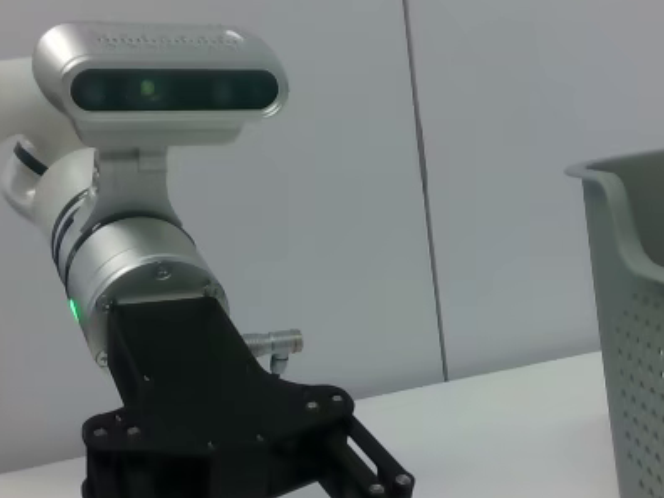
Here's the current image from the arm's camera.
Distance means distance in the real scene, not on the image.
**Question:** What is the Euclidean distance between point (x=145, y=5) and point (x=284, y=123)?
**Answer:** roughly 13.4cm

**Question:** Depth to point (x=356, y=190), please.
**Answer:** roughly 80.2cm

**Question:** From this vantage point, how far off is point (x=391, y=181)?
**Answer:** roughly 80.7cm

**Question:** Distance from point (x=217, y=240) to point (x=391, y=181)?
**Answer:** roughly 14.6cm

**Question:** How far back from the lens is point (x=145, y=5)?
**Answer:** roughly 74.9cm

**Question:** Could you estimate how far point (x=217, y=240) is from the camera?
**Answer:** roughly 78.7cm

